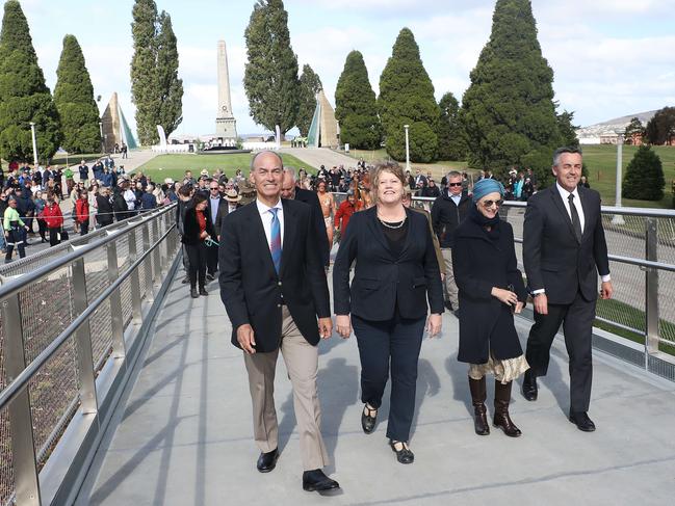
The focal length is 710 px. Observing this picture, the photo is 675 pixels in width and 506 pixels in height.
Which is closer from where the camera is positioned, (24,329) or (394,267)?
(24,329)

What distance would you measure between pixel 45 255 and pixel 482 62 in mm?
46838

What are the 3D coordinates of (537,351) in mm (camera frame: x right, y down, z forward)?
(1461, 723, 5207)

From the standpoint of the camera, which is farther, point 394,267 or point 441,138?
point 441,138

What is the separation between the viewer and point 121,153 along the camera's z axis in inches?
2707

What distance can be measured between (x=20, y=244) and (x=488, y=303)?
1749cm

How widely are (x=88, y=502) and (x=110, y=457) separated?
23.8 inches

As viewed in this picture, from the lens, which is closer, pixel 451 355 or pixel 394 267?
pixel 394 267

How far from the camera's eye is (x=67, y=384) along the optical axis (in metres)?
4.19

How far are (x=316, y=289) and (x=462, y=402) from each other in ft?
6.14

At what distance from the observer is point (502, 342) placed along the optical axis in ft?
15.0

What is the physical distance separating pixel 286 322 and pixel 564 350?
3.61 meters

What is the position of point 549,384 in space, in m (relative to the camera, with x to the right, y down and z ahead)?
(1.69, 1.05, 5.68)

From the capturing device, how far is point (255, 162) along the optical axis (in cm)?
405

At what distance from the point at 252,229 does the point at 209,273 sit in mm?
8428

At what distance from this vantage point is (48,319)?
371cm

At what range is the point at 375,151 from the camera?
229 ft

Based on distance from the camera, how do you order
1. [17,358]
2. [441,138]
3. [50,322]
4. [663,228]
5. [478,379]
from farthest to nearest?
1. [441,138]
2. [663,228]
3. [478,379]
4. [50,322]
5. [17,358]

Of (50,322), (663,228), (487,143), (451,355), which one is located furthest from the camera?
(487,143)

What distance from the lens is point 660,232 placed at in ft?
18.4

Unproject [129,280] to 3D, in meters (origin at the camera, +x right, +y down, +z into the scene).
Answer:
(-2.05, 0.27, 7.00)

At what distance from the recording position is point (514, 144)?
44719mm

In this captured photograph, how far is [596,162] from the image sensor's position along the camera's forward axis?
5566 centimetres
